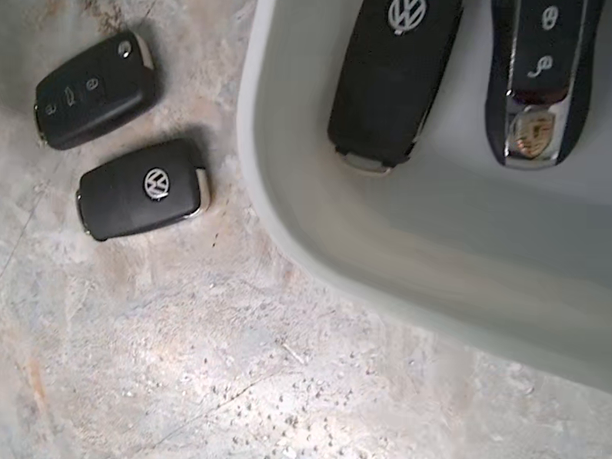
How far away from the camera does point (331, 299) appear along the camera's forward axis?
221 mm

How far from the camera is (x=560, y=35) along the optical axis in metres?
0.188

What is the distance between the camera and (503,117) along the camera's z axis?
0.196 m

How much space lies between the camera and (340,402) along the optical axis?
0.717 feet

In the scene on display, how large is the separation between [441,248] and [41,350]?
201 millimetres

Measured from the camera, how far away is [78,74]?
0.236 metres

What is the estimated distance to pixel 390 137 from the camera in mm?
203

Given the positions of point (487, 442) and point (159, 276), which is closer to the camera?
point (487, 442)

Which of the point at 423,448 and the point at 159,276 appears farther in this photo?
the point at 159,276

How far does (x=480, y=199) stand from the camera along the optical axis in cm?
21.0

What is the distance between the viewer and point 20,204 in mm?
259

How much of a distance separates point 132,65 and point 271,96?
0.088 meters

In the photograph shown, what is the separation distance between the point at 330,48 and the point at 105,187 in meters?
0.112

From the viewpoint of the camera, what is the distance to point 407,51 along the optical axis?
20.1 centimetres

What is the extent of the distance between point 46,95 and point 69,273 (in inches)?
3.24

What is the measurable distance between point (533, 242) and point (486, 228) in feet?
0.051

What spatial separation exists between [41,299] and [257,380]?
0.412 ft

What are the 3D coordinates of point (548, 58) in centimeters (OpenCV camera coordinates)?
(7.3, -4.8, 18.9)

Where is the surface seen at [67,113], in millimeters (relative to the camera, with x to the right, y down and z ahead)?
(-114, -52, 237)

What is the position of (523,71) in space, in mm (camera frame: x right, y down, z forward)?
(67, -46, 191)
